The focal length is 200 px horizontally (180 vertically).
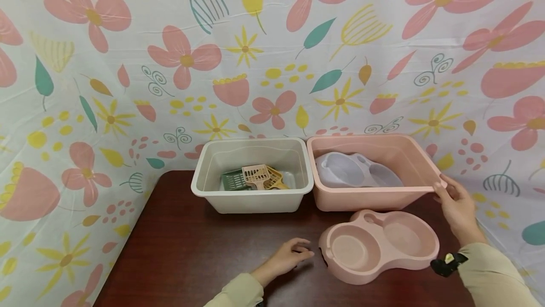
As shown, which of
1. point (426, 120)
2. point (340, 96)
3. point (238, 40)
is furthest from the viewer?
point (426, 120)

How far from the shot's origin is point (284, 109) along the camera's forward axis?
55.8 centimetres

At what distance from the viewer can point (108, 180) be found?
0.512 meters

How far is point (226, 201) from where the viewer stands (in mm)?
584

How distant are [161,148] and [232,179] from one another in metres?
0.275

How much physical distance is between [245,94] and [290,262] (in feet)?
1.460

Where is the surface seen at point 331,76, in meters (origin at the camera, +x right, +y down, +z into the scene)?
(0.154, -0.200, 0.470)

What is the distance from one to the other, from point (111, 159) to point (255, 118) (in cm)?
40.3

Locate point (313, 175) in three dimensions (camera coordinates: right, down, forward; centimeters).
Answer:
(13.0, 6.4, 53.5)

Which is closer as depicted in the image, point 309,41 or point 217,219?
point 309,41

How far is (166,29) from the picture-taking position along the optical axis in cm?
38.2

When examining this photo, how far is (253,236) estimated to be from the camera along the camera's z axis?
605mm

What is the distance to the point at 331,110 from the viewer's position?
0.563 metres

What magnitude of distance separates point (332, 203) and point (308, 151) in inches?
7.20

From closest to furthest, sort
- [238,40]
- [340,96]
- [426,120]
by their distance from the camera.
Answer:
[238,40], [340,96], [426,120]

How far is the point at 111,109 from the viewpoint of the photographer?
53.7 centimetres

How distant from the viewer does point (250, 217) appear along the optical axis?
66.0 cm

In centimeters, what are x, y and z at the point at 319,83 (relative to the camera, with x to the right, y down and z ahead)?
(13.1, -18.7, 48.8)

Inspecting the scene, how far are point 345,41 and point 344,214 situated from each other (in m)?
0.519

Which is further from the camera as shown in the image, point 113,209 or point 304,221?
point 304,221

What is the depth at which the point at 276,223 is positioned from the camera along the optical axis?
2.088 feet

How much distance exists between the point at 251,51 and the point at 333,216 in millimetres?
554

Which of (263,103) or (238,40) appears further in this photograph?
(263,103)
